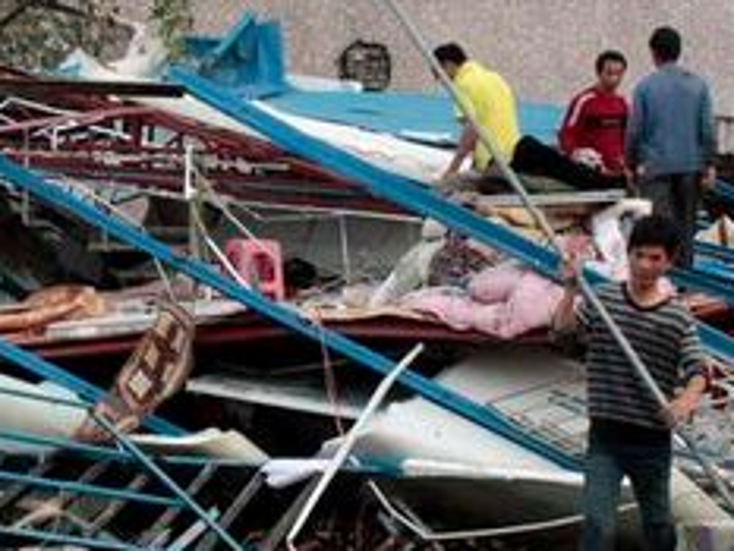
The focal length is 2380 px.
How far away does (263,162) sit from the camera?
1272cm

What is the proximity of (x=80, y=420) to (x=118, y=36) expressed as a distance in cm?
829

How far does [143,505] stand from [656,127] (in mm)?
3604

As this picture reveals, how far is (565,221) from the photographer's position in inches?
470

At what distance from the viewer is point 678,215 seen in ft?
41.6

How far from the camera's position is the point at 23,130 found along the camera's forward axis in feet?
42.2

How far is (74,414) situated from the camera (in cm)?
1056

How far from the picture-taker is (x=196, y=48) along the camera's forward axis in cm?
1770

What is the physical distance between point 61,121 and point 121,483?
2778 mm

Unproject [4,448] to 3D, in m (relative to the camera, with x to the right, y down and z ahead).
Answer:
(-1.62, 0.77, 10.56)

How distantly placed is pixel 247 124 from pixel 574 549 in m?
3.01

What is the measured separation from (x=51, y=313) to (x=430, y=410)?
6.99 feet

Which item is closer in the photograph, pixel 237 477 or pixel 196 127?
pixel 237 477

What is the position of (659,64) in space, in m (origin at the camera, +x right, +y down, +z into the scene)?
(1.54, -1.11, 12.62)

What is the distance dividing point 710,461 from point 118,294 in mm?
3989

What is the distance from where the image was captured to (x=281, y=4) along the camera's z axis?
70.6ft

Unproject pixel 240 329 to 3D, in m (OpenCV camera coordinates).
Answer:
(-0.59, 0.25, 11.06)

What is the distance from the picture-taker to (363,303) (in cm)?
1159

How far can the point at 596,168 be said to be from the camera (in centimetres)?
1281
